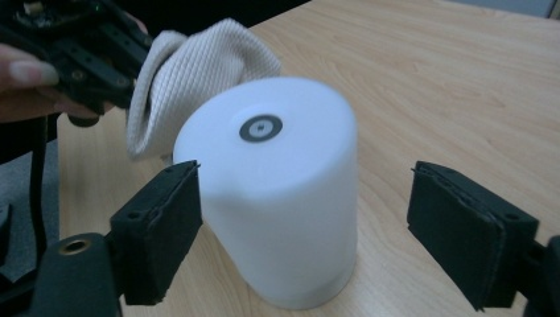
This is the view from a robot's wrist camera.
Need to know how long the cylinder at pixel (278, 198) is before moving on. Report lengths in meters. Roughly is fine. 0.14 meters
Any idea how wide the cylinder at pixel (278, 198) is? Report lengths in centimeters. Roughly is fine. 7 centimeters
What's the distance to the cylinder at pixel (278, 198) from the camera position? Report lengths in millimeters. 108 millimeters
